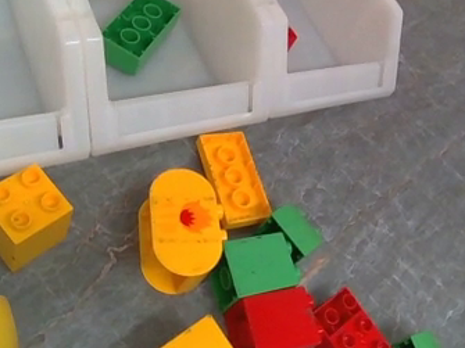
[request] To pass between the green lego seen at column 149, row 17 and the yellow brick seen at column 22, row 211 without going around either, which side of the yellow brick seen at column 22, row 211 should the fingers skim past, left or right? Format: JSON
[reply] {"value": "right"}
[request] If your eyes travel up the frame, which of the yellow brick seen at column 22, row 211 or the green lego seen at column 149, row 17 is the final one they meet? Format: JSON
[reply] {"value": "the green lego"}
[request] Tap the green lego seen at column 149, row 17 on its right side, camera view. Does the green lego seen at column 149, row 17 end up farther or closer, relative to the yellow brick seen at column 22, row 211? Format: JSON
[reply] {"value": "closer"}
